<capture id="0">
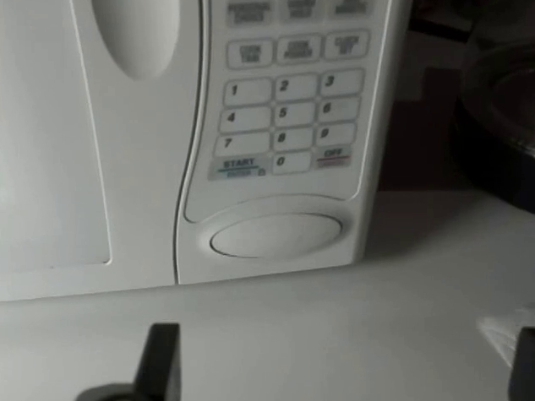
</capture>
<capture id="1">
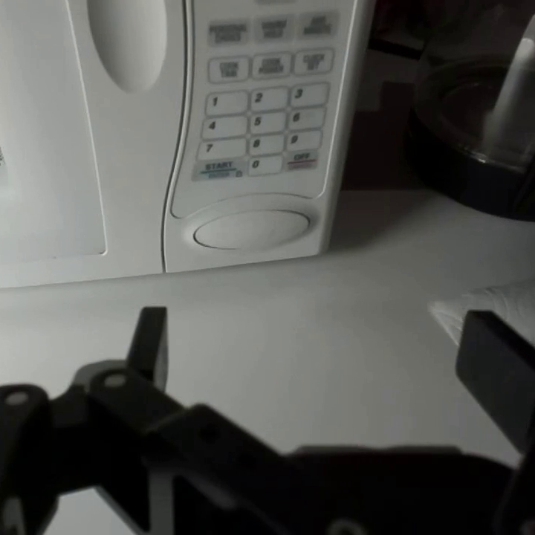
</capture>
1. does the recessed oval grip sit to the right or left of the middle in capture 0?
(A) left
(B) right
A
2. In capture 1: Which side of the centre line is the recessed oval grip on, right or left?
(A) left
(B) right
A
